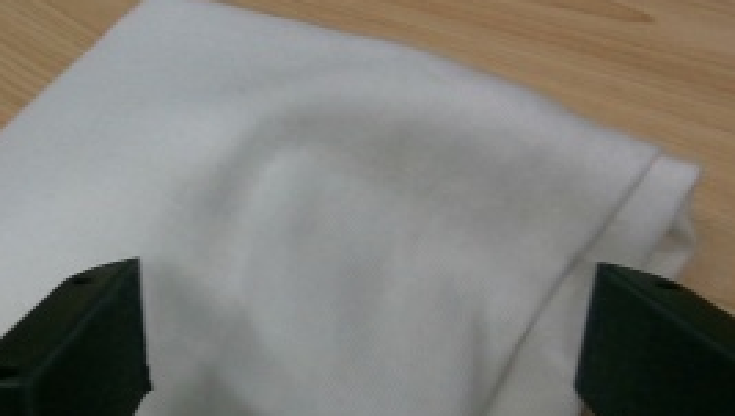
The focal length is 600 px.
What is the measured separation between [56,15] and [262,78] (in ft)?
0.43

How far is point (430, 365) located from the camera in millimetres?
98

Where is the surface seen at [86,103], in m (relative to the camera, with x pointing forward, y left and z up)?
(0.132, 0.064, 0.024)

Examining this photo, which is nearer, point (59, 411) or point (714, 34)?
point (59, 411)

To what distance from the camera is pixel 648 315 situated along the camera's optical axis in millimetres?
77

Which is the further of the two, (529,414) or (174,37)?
(174,37)

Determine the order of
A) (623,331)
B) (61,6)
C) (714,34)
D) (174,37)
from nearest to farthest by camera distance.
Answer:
(623,331) → (174,37) → (714,34) → (61,6)

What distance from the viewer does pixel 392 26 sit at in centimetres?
18.4

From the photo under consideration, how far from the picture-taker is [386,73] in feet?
0.39

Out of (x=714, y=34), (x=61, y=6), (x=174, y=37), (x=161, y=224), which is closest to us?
(x=161, y=224)

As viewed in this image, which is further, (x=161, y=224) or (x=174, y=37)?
(x=174, y=37)

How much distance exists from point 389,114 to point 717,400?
0.07 m

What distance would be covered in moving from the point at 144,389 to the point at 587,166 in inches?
3.37

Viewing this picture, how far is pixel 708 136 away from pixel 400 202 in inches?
3.38

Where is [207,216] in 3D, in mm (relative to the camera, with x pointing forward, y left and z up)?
(109, 30, -2)

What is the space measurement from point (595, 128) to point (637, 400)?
0.172 feet

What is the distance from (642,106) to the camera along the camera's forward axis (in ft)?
0.52

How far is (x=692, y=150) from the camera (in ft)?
0.49

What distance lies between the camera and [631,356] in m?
0.08

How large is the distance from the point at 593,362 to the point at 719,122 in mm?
92

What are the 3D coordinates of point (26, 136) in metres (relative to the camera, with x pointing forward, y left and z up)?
(0.127, 0.076, 0.016)

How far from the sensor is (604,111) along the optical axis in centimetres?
15.8

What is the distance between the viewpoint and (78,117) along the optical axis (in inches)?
5.10
